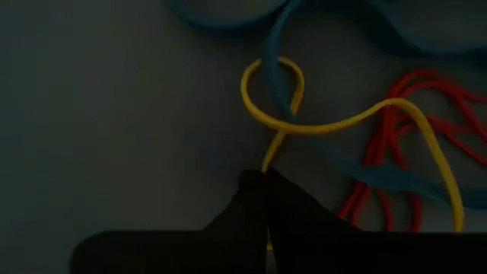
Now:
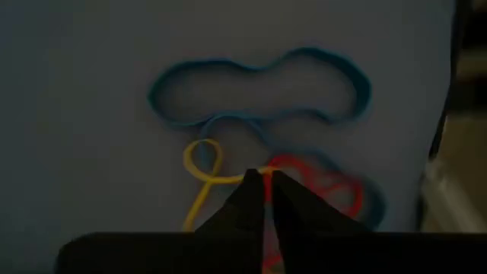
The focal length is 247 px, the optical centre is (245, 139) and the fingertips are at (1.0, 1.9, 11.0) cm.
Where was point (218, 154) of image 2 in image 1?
[299, 84]
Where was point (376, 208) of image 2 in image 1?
out of view
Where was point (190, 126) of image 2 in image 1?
[247, 27]
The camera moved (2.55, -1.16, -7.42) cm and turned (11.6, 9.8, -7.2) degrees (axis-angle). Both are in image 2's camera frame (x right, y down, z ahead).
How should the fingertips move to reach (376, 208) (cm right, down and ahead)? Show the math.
In image 1: out of view, so can't triangulate
Depth ≈ 19.8 cm
Right of the camera = (x − centre x) × depth / focal length = (376 − 245) × 19.8 / 247 = 10.5 cm
Down from the camera = (y − centre y) × depth / focal length = (208 − 139) × 19.8 / 247 = 5.5 cm
Offset = (right, down, depth) − fingertips = (10.5, 5.5, 19.8) − (1.0, 1.9, 11.0) = (9.5, 3.6, 8.8) cm
Would closing now pinch that exact spot? no
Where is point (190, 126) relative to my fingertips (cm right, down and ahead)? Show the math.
In image 1: (247, 27)
Lens distortion: small
With the camera's turn undone = (247, 27) rotated by (-11.6, -9.8, 7.2) degrees = (216, 81)
Shift in y = 81 − 126 = -45 px
Pixels from centre = 81 − 139 = -58 px
Depth = (focal length × move down − pixels from centre × move ahead) / shift = (247 × (-1.16) − (-58) × (-7.42)) / (-45) = (-286.52 − 430.36) / (-45) = -716.88 / (-45) = 15.9 cm
Right of the camera = (x − centre x) × depth / focal length = (190 − 245) × 15.9 / 247 = -3.5 cm
Down from the camera = (y − centre y) × depth / focal length = (126 − 139) × 15.9 / 247 = -0.8 cm
Offset = (right, down, depth) − fingertips = (-3.5, -0.8, 15.9) − (1.0, 1.9, 11.0) = (-4.5, -2.7, 4.9) cm
Would closing now pinch that exact spot? no
